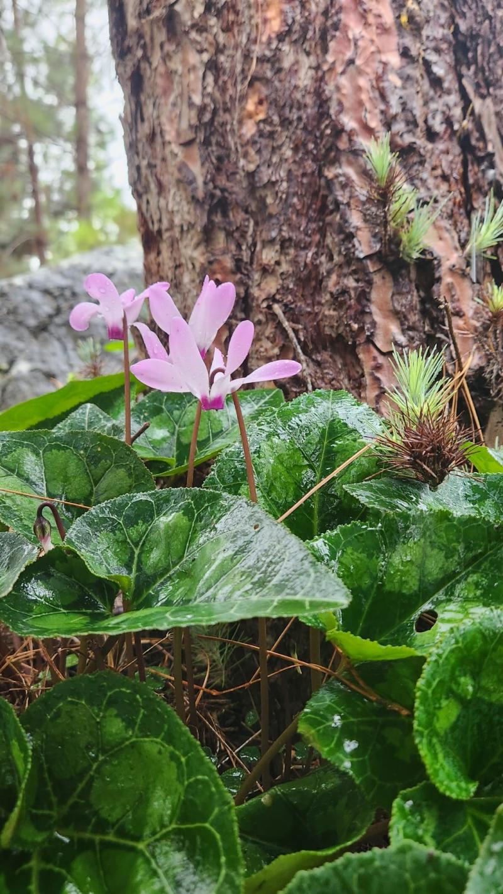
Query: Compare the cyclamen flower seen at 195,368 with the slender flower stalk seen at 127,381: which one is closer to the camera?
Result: cyclamen flower
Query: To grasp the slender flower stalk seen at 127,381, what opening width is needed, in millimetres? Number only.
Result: 2
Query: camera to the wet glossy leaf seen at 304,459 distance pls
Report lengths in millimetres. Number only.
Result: 262
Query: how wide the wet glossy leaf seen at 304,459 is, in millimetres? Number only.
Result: 57
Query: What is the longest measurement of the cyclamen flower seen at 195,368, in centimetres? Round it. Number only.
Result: 5
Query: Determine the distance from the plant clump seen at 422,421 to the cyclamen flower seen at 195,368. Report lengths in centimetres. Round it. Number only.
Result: 7
